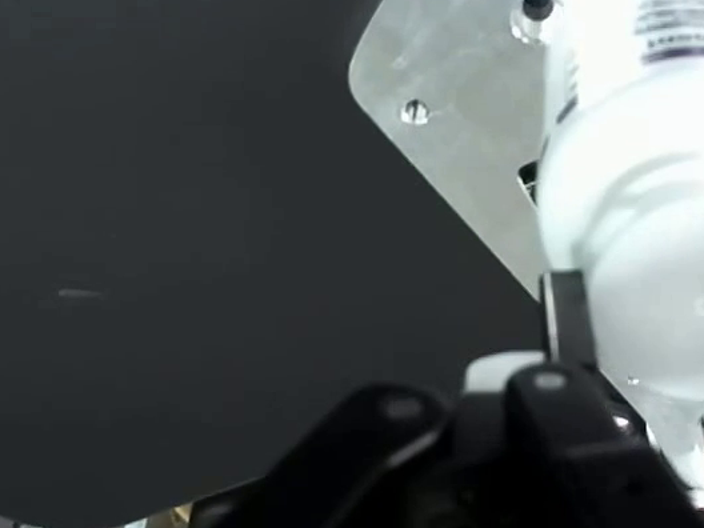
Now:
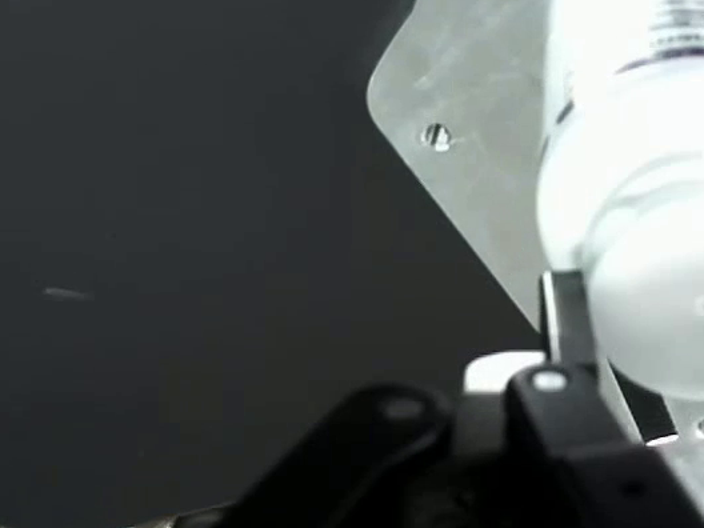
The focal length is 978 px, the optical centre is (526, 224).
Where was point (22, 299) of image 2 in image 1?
[36, 302]
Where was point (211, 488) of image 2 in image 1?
[228, 468]
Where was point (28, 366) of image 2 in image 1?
[46, 365]
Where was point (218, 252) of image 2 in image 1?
[218, 240]
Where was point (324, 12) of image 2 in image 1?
[301, 6]
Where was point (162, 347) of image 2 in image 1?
[172, 336]
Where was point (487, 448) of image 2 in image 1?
on the gripper
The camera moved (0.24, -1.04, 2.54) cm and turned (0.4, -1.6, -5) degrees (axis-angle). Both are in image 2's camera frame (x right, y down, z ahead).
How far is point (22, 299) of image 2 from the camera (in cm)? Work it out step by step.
Match in image 1: (36, 302)
Lens distortion: small
Without the rotation = (36, 302) rotated by (-0.4, 1.6, 5) degrees = (64, 266)
Disparity in x = 64 − 22 = 42 px
Pixels from centre = 64 − 526 = -462 px
Depth = (focal length × move right − pixels from centre × move ahead) ÷ disparity = (978 × 0.24 − (-462) × 2.54) ÷ 42 = (234.72 − (-1173.48)) ÷ 42 = 1408.2 ÷ 42 = 33.5 cm
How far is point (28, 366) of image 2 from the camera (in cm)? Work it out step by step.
Match in image 1: (46, 365)
Lens distortion: small
Without the rotation = (46, 365) rotated by (-0.4, 1.6, 5) degrees = (68, 329)
Disparity in x = 68 − 28 = 40 px
Pixels from centre = 68 − 526 = -458 px
Depth = (focal length × move right − pixels from centre × move ahead) ÷ disparity = (978 × 0.24 − (-458) × 2.54) ÷ 40 = (234.72 − (-1163.32)) ÷ 40 = 1398.04 ÷ 40 = 35.0 cm
